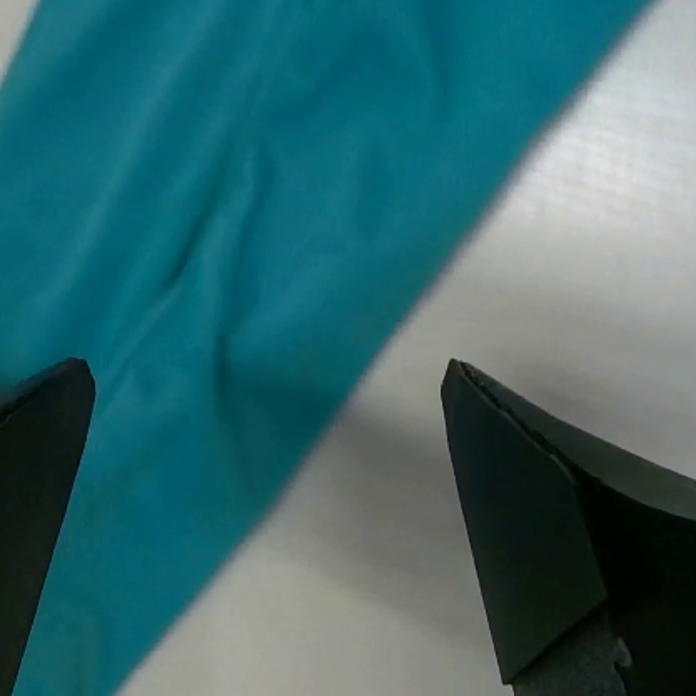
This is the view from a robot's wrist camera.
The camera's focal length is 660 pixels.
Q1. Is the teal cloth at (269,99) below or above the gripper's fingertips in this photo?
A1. Above

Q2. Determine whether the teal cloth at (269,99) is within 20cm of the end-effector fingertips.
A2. Yes

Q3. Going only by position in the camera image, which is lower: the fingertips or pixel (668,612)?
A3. Pixel (668,612)

